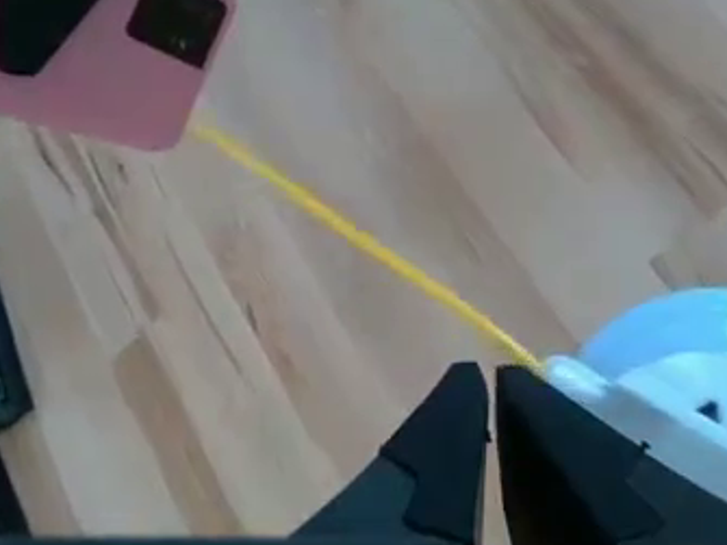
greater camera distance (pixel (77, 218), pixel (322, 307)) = Pixel (77, 218).
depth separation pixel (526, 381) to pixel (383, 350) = 24.2 cm.
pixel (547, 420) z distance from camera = 8.1 cm.
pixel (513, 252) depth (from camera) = 31.5 cm.
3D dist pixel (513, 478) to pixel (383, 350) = 24.9 cm.
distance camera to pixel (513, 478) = 8.9 cm.
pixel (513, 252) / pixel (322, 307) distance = 10.0 cm.
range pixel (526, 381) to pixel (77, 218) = 39.4 cm.
